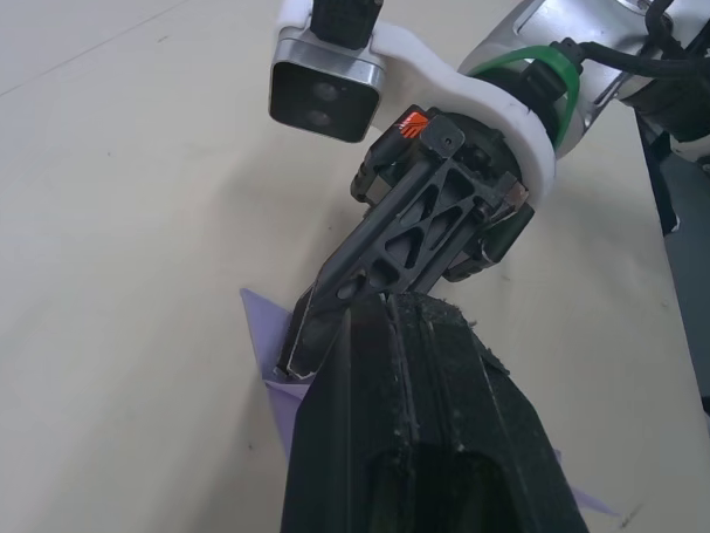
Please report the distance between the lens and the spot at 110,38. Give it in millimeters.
297
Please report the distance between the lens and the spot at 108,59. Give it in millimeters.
280
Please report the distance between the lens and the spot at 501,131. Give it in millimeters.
158
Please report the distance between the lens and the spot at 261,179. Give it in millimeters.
224
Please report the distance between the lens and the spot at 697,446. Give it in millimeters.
207
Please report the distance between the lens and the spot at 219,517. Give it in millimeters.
129
